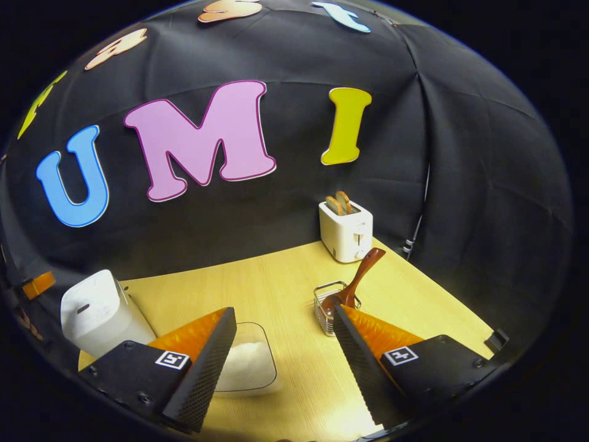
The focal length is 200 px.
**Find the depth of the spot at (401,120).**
It's about 57.0 cm away.

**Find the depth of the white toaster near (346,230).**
It's about 55.8 cm away.

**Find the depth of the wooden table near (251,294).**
It's about 51.7 cm away.

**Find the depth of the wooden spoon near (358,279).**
It's about 34.3 cm away.

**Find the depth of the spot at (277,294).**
It's about 51.2 cm away.

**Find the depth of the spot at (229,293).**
It's about 52.2 cm away.

